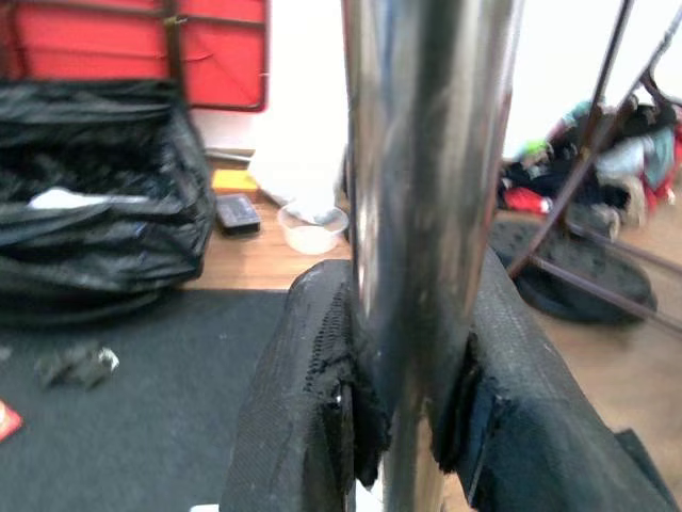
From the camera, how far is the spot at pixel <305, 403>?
about 2.2 inches

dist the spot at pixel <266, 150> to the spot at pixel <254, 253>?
about 13.1 inches

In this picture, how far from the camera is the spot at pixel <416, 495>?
about 2.7 inches

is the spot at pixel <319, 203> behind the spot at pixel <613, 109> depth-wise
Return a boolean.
true

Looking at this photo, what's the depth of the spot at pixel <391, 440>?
about 2.6 inches

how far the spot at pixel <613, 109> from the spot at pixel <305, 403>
about 37.7 inches

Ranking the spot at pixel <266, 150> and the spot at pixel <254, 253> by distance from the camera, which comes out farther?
the spot at pixel <266, 150>

